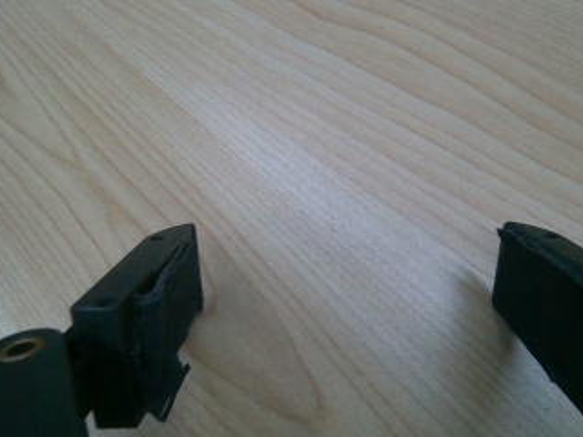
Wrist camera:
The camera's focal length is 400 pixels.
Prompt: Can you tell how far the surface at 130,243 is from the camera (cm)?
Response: 11.9

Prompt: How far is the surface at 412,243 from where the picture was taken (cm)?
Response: 11.4

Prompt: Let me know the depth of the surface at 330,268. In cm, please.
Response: 11.2

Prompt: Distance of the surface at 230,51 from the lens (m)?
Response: 0.154

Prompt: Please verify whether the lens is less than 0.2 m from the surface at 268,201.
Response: Yes

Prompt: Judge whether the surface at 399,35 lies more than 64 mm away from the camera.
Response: Yes

